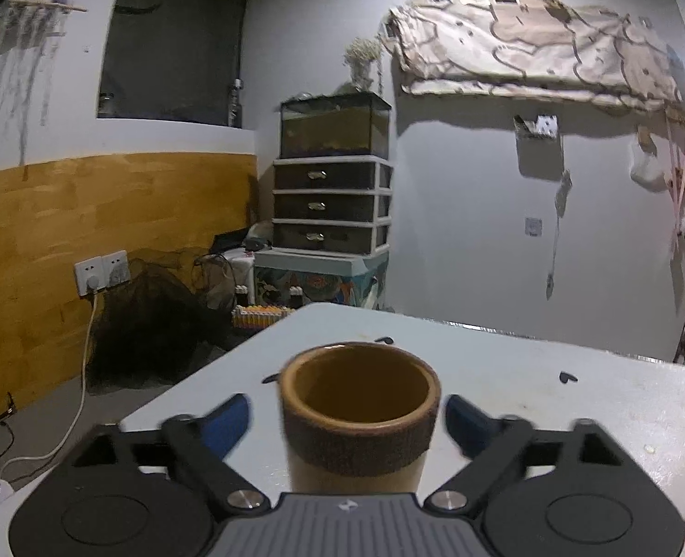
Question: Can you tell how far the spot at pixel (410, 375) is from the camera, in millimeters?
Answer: approx. 160mm

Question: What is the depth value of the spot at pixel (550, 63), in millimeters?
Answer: approx. 750mm

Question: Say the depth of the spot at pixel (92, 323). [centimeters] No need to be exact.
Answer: approx. 68cm

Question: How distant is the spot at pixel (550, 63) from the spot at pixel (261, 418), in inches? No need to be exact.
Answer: approx. 45in

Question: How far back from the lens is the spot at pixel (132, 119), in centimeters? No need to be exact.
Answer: approx. 78cm

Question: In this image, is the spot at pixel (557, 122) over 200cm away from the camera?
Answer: no

